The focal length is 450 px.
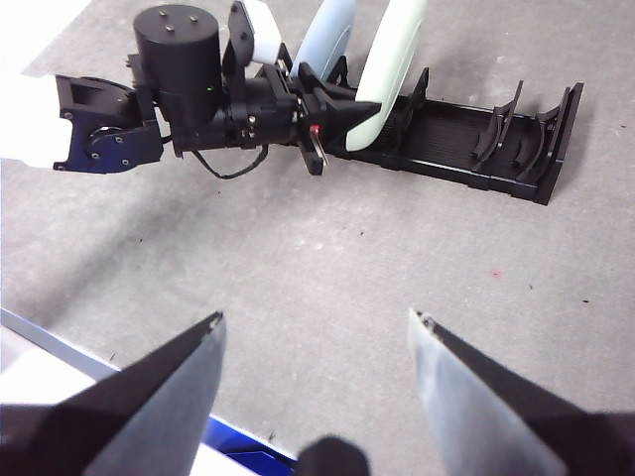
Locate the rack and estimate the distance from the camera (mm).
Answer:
(456, 140), 575 mm

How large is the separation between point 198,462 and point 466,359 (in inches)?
17.10

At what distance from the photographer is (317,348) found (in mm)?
486

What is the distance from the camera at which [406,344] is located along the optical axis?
0.470 meters

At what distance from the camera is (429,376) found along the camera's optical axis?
116 millimetres

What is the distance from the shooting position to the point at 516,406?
0.083 m

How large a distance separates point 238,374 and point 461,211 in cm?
31.7

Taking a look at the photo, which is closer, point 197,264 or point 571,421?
point 571,421

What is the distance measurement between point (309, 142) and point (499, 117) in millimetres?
268

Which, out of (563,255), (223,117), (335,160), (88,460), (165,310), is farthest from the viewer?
(335,160)

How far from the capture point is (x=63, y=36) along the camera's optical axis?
87.5cm

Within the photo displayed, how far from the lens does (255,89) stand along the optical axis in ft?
1.306

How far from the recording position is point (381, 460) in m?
0.422

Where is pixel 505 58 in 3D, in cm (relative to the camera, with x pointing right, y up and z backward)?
(25.5, 25.4, -63.9)

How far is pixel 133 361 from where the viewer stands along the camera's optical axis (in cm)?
51.8

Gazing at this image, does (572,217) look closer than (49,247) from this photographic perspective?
Yes

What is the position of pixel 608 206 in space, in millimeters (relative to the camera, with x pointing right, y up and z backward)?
(317, 34, -503)

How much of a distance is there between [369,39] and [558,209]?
39.7cm
